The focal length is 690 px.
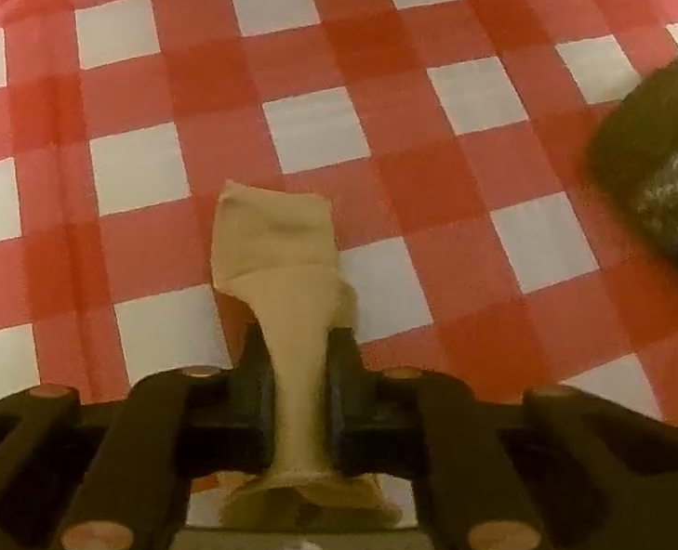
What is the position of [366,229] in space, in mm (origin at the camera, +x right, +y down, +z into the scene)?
(8, -13, 201)

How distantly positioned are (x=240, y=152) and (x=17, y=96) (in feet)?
0.256

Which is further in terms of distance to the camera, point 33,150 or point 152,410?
point 33,150

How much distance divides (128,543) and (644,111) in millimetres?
194

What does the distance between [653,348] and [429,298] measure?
0.072m

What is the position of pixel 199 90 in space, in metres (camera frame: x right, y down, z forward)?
(-0.044, -0.058, 0.212)

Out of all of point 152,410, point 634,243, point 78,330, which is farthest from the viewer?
point 634,243

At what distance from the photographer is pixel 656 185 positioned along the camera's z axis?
0.194 meters

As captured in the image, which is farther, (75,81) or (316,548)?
(75,81)

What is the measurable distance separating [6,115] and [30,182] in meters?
0.028

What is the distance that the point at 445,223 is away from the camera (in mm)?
204

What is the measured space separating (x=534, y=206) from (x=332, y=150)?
0.065m

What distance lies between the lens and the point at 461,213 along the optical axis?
206 millimetres

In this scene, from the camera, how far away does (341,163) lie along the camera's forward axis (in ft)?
0.684

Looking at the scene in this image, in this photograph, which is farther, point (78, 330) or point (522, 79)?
point (522, 79)

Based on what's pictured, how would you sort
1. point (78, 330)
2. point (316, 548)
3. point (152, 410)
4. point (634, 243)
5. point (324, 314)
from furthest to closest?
point (634, 243)
point (78, 330)
point (324, 314)
point (152, 410)
point (316, 548)

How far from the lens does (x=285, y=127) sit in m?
0.211

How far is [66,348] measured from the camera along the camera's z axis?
18.0 centimetres

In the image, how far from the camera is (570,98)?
0.225 metres

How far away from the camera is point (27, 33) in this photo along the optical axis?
0.212 meters

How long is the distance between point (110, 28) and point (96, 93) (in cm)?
2.7

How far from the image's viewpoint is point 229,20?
0.728 ft

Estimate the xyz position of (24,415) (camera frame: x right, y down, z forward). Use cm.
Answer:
(-4.3, 2.1, 8.9)
